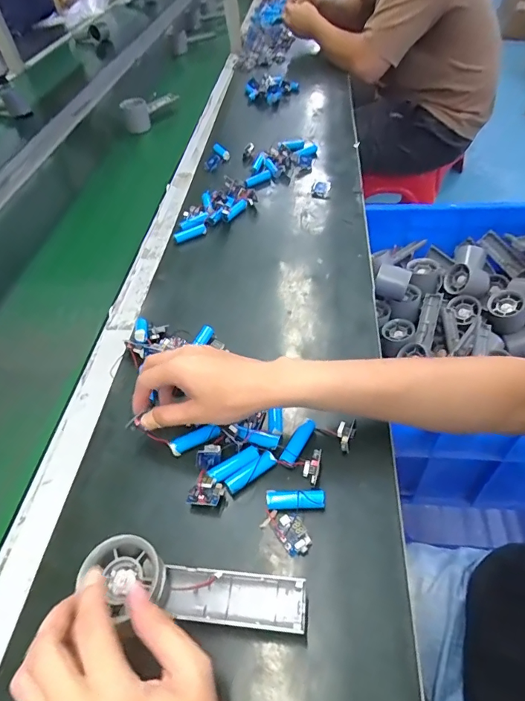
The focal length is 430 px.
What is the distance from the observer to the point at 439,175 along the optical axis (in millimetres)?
1289

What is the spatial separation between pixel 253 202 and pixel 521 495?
676mm

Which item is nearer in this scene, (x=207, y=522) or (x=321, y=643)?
(x=321, y=643)

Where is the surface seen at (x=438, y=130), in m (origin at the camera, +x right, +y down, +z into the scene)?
(0.465, -0.581, 1.146)

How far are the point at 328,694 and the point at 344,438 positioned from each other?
0.622ft

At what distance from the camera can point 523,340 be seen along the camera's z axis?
0.738 metres

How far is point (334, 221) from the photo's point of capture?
66.5 cm

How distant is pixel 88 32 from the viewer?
1413 mm

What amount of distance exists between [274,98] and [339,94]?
0.144 meters

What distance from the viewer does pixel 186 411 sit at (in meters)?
0.381

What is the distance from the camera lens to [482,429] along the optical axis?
0.381m

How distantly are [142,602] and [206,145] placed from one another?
0.792 metres

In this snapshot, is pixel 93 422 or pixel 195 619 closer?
pixel 195 619

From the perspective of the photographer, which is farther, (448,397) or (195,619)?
(448,397)

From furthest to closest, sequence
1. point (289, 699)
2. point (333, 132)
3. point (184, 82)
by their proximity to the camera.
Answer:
point (184, 82) > point (333, 132) > point (289, 699)

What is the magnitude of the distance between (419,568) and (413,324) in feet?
1.365

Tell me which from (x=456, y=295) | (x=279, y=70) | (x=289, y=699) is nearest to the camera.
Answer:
(x=289, y=699)

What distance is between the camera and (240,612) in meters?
0.317

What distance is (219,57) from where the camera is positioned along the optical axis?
1222 mm

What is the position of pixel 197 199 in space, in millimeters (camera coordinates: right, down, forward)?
(-108, -252, 723)

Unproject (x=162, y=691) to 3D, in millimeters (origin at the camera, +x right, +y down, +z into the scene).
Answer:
(-55, 187, 238)

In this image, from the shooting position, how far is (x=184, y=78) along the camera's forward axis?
1.263m

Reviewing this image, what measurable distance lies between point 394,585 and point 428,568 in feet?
0.692
